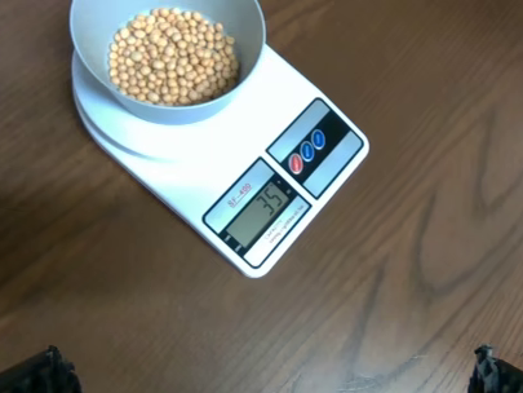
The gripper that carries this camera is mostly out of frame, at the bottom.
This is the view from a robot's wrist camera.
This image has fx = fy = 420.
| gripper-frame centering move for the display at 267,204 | Left by 0.5 cm, down by 4.7 cm. |
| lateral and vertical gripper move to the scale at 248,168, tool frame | Left by 2.0 cm, down by 2.3 cm. |
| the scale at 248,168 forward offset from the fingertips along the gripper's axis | 23.3 cm. |
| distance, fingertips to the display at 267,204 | 22.6 cm. |
